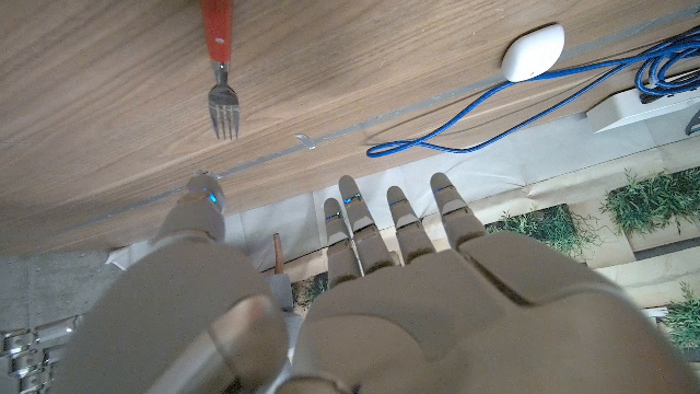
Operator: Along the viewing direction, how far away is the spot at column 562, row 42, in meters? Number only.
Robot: 0.227
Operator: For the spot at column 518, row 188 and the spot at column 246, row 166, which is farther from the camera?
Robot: spot at column 518, row 188
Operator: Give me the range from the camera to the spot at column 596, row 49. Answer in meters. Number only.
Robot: 0.287
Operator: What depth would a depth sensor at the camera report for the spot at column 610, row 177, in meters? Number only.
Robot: 0.505
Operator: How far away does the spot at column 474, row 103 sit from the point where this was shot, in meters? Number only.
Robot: 0.318
